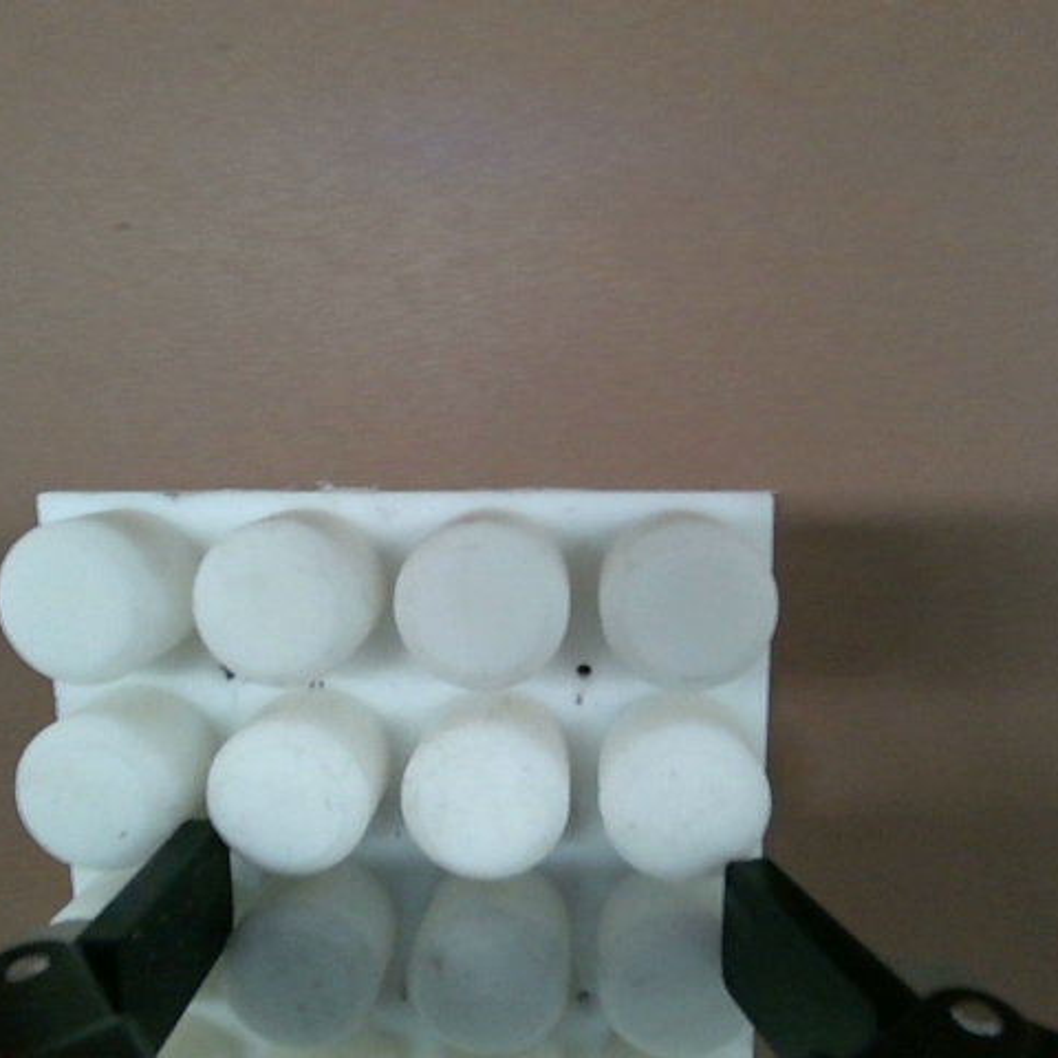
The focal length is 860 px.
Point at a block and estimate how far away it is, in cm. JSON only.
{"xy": [463, 717], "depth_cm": 13.0}
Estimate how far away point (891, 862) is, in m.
0.15
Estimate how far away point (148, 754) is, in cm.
13.0
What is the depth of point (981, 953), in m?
0.15
